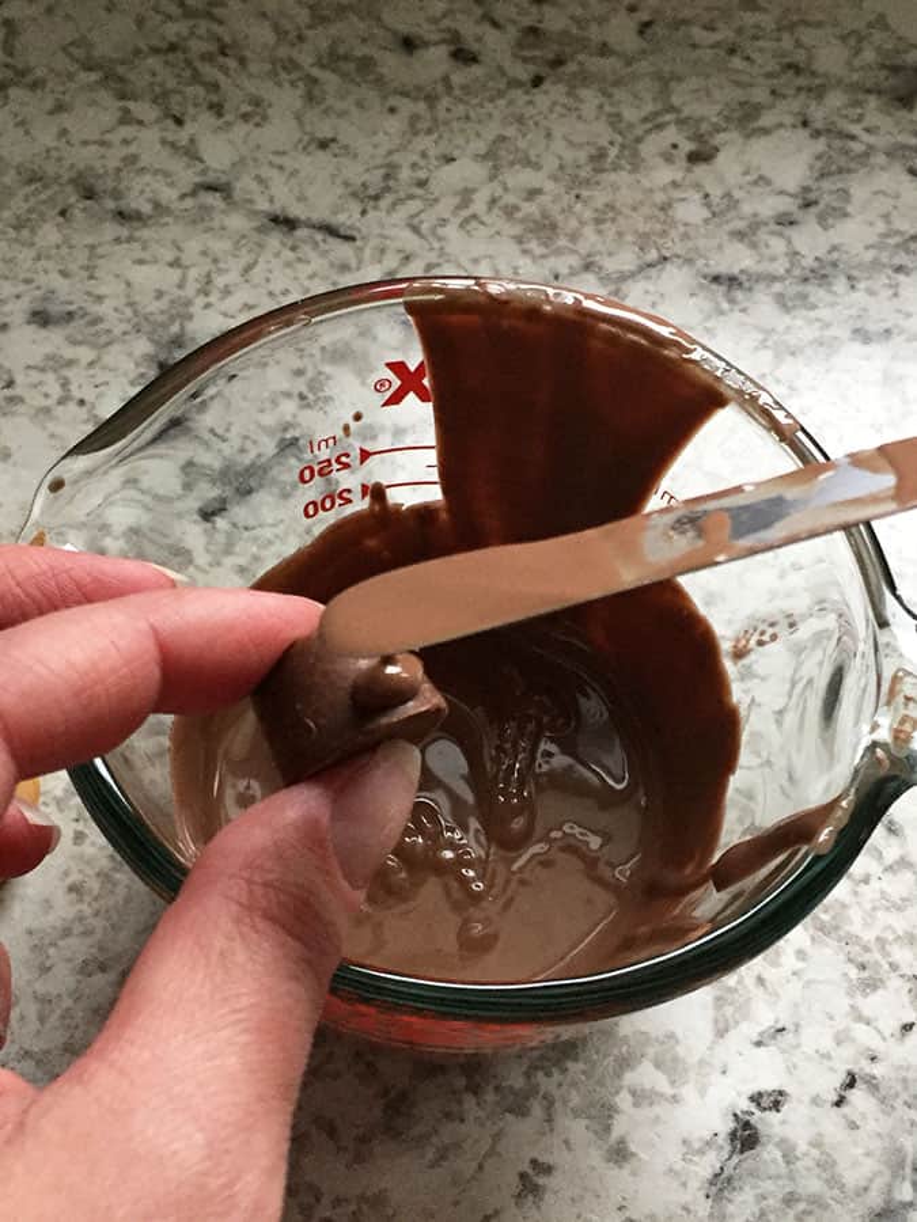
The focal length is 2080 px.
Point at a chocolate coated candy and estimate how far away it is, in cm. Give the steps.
Location: (341, 706)
Endpoints: (258, 718), (438, 691)
Apparent size = sqrt((438 - 258)**2 + (718 - 691)**2) = 182 px
True size ~ 2.2 cm
Distance from the camera = focal length * true size / apparent size = 2080 * 2.2 / 182 = 25.1 cm
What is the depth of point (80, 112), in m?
0.37
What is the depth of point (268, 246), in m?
0.36
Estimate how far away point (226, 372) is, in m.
0.30
